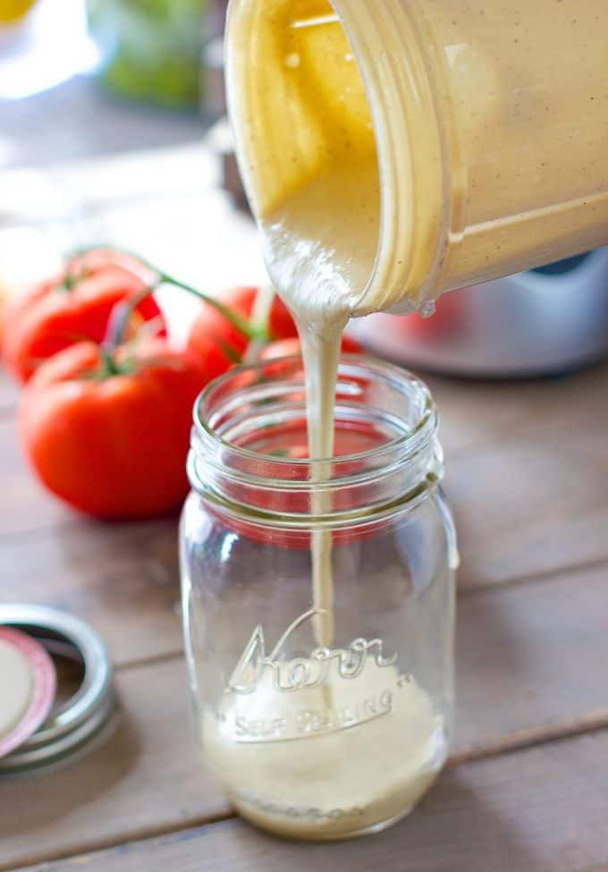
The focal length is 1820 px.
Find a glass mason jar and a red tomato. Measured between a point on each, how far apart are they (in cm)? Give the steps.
Glass mason jar: pixel (338, 639), depth ≈ 55.4 cm
Red tomato: pixel (113, 427), depth ≈ 64.0 cm
Offset in the image plane ≈ 10.1 cm
Depth offset = 64.0 − 55.4 = 8.6 cm
Straight-line distance = √(offset in the image plane² + depth offset²) = √(10.1² + 8.6²) = 13.3 cm
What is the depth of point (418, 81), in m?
0.437
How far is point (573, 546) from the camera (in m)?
0.635
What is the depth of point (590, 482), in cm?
67.5
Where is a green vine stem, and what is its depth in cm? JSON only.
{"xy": [204, 297], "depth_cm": 63.0}
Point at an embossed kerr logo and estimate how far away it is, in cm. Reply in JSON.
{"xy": [301, 666], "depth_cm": 53.3}
